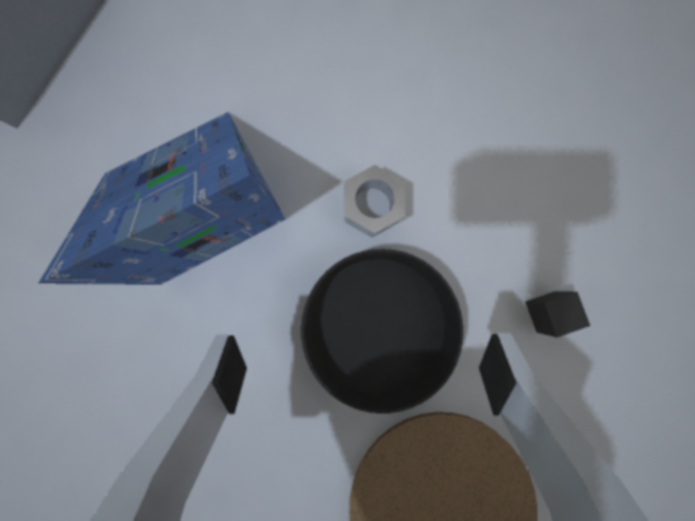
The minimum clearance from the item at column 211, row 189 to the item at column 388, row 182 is 0.033 m.
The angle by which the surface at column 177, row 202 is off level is 46°.
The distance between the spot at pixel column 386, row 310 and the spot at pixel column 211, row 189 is 0.111 m.
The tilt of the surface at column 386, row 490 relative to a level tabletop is 0°.
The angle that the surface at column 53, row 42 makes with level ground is 90°.
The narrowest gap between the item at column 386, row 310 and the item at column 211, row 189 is 0.039 m.
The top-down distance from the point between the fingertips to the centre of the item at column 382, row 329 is 0.013 m.
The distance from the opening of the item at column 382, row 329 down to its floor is 0.018 m.
